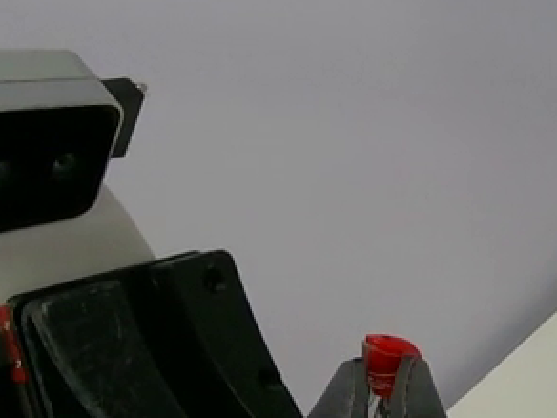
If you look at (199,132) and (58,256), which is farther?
(199,132)

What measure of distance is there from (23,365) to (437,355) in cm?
56.2

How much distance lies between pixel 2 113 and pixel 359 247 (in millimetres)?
499

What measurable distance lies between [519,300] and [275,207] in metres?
0.255

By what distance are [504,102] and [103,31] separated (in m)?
0.328

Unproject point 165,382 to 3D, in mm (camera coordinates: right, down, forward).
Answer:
(-27, 42, 187)

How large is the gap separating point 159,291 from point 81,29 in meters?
0.426

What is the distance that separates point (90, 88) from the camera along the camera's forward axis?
0.197 meters

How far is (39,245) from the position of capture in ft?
0.685

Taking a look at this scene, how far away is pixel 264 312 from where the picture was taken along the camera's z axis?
66.2 centimetres

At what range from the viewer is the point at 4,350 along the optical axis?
193mm

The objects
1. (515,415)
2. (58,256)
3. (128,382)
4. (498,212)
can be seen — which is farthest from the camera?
(498,212)

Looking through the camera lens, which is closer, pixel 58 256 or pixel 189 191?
pixel 58 256

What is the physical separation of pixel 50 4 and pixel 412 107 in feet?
0.929

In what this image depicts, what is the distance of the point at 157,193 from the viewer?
625mm

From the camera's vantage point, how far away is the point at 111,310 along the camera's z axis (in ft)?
0.628

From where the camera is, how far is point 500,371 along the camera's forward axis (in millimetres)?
664

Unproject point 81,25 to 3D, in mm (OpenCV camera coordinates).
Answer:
(-138, -129, 584)

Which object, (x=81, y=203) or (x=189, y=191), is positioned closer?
(x=81, y=203)

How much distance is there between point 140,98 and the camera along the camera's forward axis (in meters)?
0.213

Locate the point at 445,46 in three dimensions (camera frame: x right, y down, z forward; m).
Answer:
(0.140, -0.136, 0.634)

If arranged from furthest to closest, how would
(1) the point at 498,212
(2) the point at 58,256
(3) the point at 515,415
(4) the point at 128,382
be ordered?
(1) the point at 498,212
(3) the point at 515,415
(2) the point at 58,256
(4) the point at 128,382

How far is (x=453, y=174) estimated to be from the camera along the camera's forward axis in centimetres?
66.0
